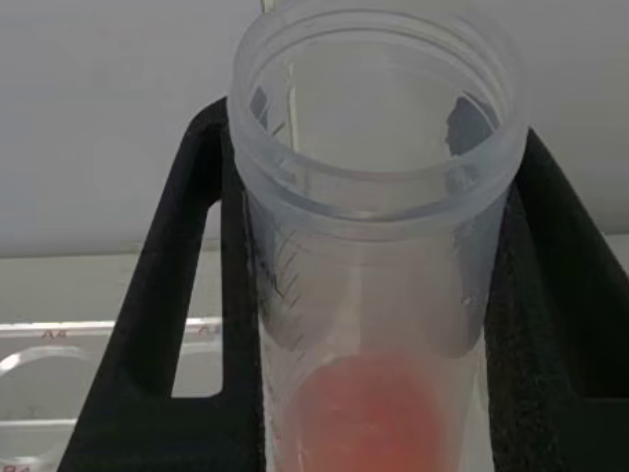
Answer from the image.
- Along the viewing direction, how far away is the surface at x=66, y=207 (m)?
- approximately 0.329 metres
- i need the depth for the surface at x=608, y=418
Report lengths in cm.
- approximately 7.6 centimetres
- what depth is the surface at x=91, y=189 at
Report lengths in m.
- approximately 0.323 metres
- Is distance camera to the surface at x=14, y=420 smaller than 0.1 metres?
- no
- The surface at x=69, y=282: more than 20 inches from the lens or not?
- no
